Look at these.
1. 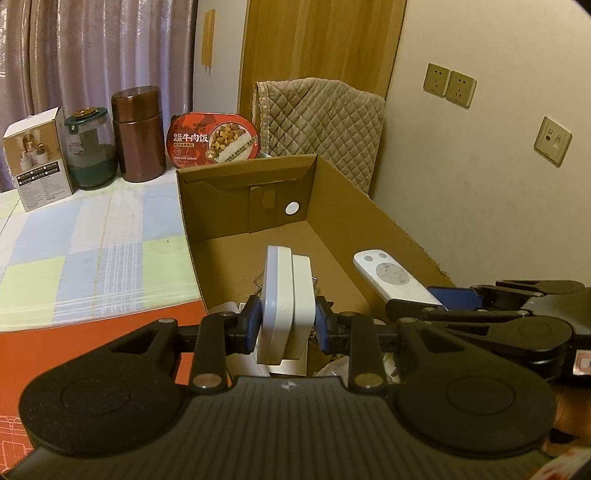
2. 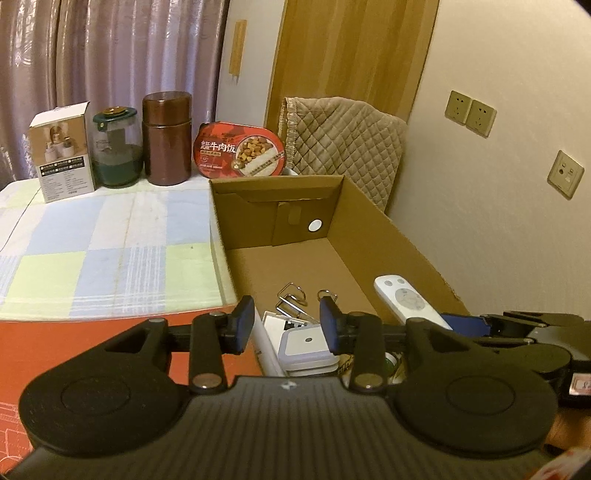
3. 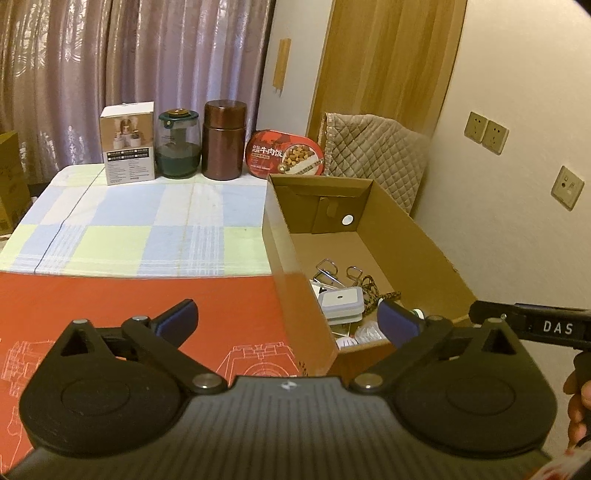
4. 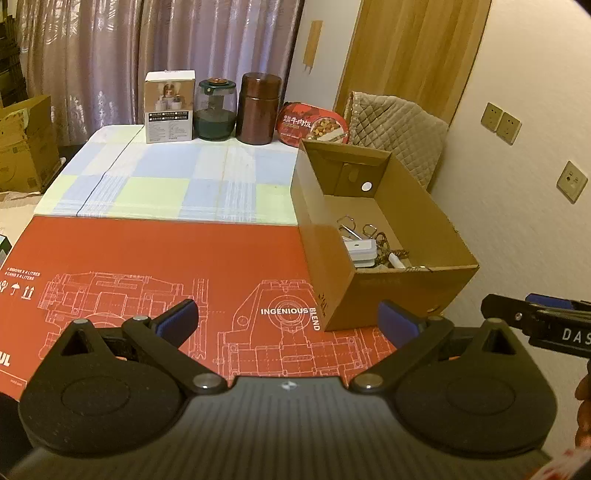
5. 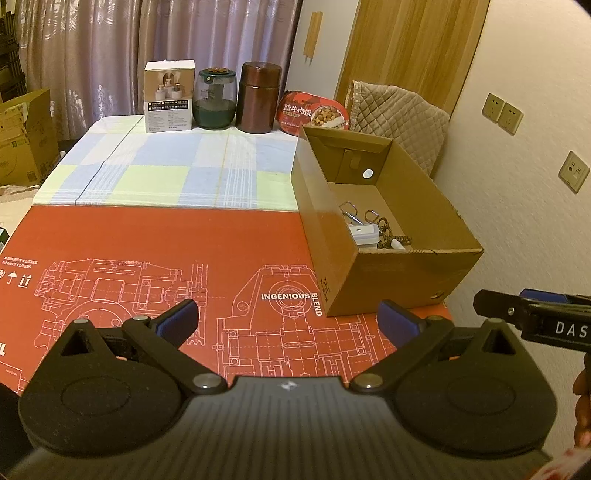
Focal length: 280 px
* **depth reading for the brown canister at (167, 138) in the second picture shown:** 0.508 m
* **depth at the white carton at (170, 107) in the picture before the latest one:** 0.618 m
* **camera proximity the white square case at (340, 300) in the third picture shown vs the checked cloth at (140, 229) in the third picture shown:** the white square case
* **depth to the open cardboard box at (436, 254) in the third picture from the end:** 0.365 m
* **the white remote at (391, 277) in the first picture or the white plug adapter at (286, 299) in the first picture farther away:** the white remote
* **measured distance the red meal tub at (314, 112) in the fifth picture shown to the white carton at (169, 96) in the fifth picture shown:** 0.398 m
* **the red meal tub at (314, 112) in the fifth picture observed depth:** 0.719 m
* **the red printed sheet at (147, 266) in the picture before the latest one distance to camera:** 0.391 m
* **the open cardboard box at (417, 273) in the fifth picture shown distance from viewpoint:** 0.320 m
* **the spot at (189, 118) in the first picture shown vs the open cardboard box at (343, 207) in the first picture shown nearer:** the open cardboard box at (343, 207) in the first picture shown
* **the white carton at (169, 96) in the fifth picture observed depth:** 0.604 m
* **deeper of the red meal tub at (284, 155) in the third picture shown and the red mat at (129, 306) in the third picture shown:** the red meal tub
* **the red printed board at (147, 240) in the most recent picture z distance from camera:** 0.402 m
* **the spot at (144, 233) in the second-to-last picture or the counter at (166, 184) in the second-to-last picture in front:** the spot at (144, 233) in the second-to-last picture
